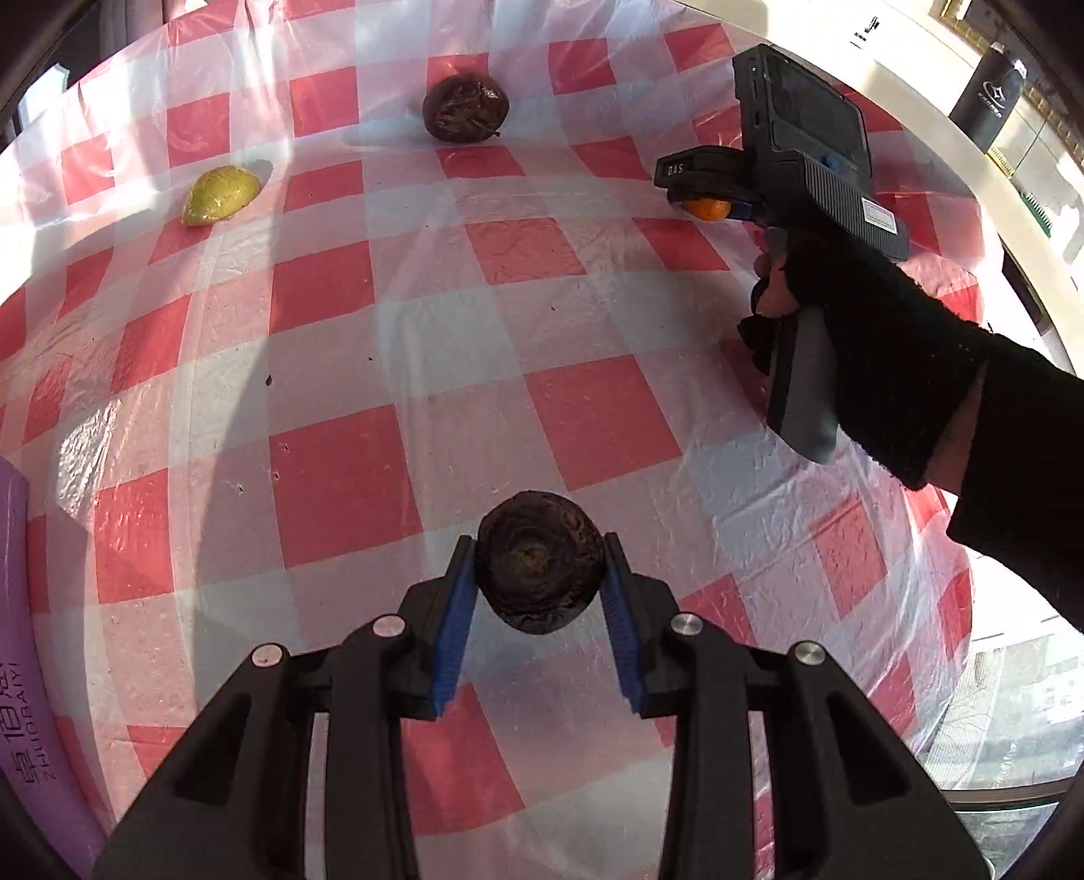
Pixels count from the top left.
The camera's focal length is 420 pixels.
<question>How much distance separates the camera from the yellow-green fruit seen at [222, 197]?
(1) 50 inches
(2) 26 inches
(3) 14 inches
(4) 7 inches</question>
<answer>4</answer>
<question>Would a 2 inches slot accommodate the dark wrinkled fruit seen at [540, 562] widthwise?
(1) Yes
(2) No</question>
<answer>1</answer>
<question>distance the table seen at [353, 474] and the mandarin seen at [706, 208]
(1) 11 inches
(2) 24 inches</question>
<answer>1</answer>
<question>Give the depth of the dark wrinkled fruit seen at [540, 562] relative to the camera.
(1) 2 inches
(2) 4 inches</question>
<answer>2</answer>
